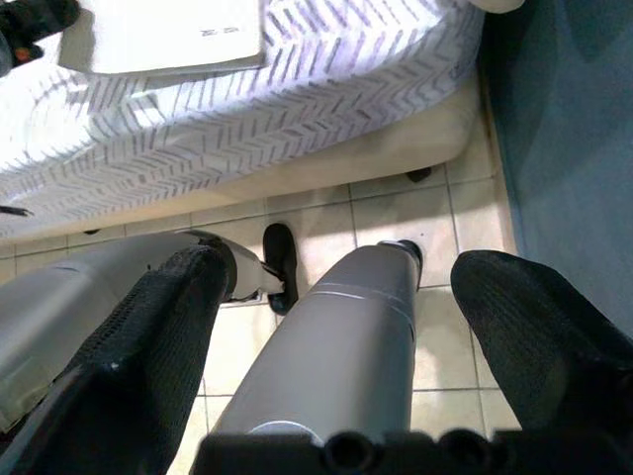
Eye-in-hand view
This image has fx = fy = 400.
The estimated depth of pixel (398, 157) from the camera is 548 millimetres.
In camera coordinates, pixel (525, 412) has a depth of 76 millimetres.
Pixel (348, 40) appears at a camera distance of 335 millimetres.
